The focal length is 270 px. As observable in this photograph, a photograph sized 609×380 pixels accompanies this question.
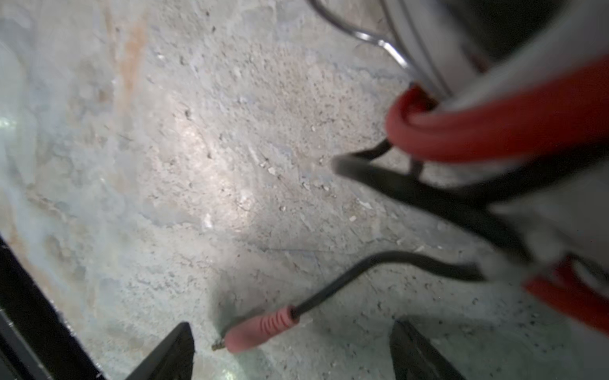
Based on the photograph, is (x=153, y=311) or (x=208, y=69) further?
(x=153, y=311)

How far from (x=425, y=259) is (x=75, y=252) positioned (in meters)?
0.140

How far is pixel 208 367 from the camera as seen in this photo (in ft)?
0.368

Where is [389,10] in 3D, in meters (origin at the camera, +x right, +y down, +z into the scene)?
(0.025, -0.050, 0.080)

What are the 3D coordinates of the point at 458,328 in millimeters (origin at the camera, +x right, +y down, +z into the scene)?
(54, 46, 97)

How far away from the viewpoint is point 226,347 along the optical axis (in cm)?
10.9

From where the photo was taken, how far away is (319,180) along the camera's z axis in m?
0.093

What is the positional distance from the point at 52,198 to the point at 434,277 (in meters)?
0.152

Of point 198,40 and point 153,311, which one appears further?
point 153,311

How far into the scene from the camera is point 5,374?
125 mm

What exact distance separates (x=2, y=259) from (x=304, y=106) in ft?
0.501

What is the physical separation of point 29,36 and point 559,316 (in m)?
0.210

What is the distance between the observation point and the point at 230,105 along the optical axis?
9.1cm

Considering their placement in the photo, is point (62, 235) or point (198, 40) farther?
point (62, 235)

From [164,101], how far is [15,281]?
112 millimetres

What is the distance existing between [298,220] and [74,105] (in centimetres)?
9.6

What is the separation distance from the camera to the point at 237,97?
0.090 meters

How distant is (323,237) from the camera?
9.6cm

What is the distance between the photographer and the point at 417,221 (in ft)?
0.301

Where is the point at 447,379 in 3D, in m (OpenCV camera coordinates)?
(0.033, 0.041, 0.064)

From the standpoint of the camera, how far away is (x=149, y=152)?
0.097 metres
